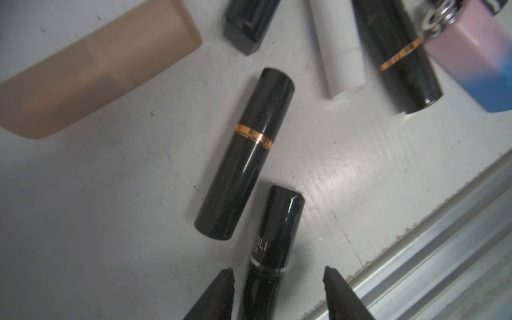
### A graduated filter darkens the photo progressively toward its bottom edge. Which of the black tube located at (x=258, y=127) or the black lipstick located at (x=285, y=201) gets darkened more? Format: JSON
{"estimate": "the black lipstick"}

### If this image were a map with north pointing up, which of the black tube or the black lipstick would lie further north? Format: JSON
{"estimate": "the black tube"}

